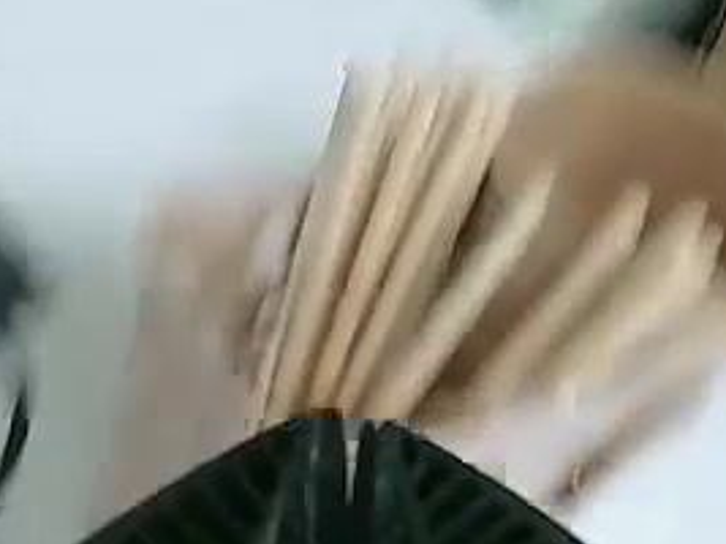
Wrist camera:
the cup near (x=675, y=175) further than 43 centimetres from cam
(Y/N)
N
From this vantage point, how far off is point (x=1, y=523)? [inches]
14.3 inches, roughly.
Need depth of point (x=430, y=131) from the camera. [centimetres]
Roughly 23.8 centimetres from the viewpoint.
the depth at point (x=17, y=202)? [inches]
Maybe 17.3 inches.
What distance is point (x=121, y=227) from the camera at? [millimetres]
It's roughly 445 millimetres from the lens.
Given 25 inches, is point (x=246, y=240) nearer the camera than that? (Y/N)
Y
